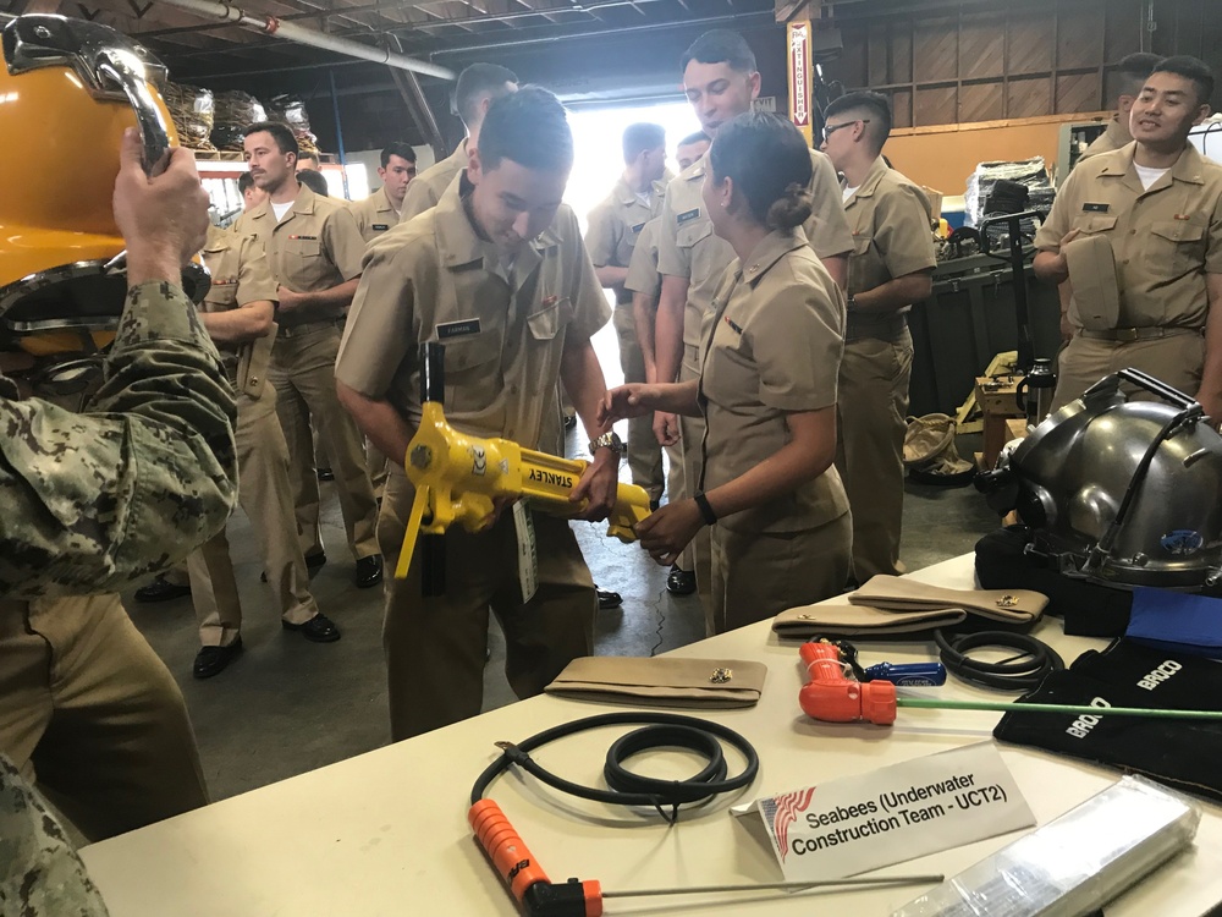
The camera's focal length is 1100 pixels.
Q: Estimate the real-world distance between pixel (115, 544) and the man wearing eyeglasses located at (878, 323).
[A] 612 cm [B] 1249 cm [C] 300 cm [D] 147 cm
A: [C] 300 cm
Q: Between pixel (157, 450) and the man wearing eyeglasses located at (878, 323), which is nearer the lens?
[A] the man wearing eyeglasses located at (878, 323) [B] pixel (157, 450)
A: [B] pixel (157, 450)
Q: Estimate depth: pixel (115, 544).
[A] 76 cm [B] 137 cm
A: [B] 137 cm
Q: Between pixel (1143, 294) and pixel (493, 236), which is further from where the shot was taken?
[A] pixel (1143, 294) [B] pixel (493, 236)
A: [A] pixel (1143, 294)
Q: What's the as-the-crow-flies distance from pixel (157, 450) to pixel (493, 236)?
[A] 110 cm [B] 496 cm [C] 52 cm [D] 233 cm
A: [A] 110 cm
